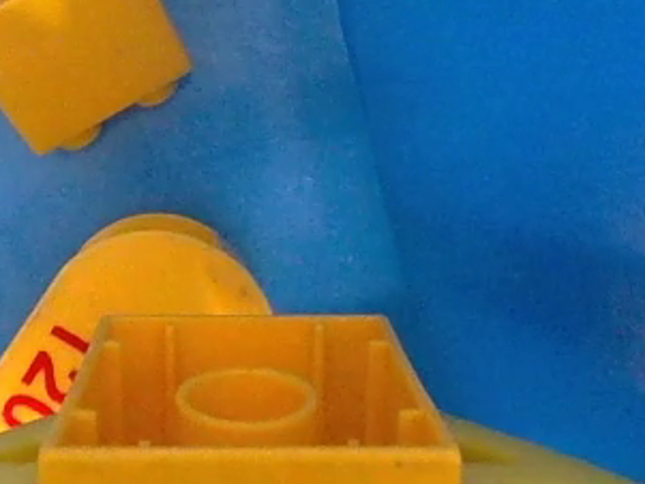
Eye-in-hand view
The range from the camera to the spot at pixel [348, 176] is 6.4 in.
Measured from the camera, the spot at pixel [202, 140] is 6.2 in away.
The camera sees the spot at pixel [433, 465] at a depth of 2.5 in.
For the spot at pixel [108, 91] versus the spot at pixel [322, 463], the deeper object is the spot at pixel [108, 91].
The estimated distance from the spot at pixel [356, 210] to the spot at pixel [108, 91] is 2.1 in.
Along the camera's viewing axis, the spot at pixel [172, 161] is 6.2 in out.
